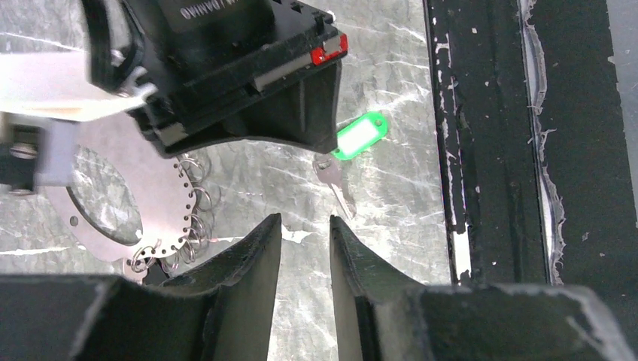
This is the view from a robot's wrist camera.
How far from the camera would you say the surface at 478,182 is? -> Approx. 9.3 inches
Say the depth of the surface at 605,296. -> Approx. 8.5 inches
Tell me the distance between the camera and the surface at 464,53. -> Approx. 9.5 inches
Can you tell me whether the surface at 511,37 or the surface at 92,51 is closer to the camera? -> The surface at 92,51
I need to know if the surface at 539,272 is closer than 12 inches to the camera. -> Yes
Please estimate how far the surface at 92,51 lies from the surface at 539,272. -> Approx. 11.2 inches
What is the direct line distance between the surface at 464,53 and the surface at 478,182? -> Approx. 3.8 inches
